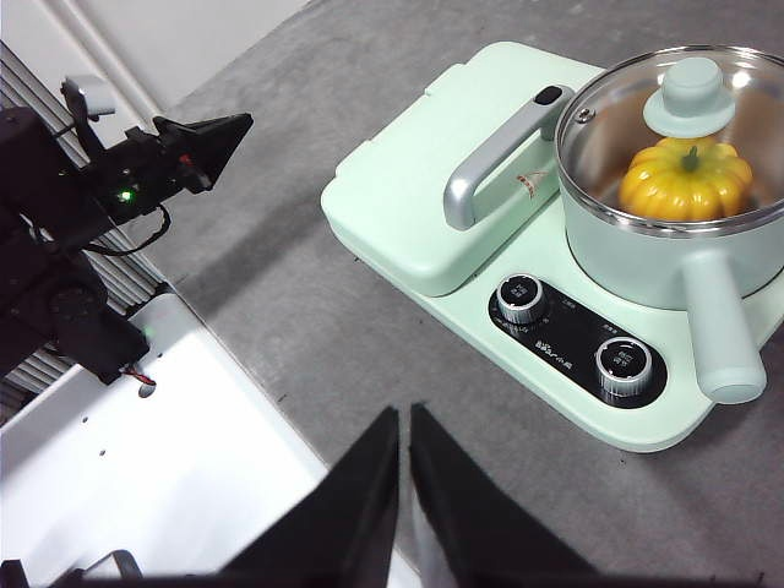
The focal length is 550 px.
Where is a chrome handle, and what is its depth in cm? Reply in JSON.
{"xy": [540, 113], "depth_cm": 41.6}
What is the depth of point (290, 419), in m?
0.48
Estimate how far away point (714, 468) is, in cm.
36.6
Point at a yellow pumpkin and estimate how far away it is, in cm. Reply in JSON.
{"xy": [679, 178], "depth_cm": 36.4}
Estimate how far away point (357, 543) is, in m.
0.07
